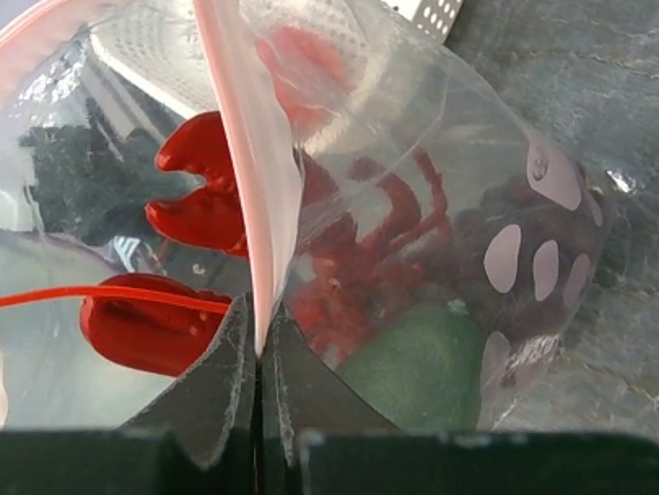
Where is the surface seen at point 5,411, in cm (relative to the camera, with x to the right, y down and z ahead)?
(-9.2, 4.7, 17.5)

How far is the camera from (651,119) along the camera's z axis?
368mm

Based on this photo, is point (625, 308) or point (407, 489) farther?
point (625, 308)

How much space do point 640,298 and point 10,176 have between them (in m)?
0.324

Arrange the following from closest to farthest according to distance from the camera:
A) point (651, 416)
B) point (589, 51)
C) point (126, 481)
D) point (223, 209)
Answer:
1. point (126, 481)
2. point (223, 209)
3. point (651, 416)
4. point (589, 51)

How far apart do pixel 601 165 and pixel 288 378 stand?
335 mm

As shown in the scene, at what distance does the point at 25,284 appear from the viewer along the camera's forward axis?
18.8cm

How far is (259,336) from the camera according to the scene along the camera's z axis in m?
0.117

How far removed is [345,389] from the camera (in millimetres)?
93

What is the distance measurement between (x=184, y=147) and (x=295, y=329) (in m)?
0.085

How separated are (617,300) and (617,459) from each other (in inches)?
14.37

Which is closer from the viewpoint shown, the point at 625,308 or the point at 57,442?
the point at 57,442

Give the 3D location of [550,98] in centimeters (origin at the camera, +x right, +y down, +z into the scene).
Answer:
(13.6, -9.2, 40.2)

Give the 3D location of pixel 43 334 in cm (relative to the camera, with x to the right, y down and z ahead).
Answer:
(-8.6, 2.6, 18.4)

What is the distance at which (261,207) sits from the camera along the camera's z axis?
0.124m

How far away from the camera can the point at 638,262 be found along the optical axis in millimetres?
366

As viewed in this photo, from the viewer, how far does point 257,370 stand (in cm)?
10.3

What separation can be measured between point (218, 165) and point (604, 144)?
274mm

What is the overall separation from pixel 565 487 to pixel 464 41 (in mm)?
442

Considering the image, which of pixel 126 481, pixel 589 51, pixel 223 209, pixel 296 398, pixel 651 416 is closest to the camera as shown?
pixel 126 481

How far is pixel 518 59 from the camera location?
0.417 m

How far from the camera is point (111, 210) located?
0.200 m

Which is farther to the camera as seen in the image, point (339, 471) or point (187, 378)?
point (187, 378)
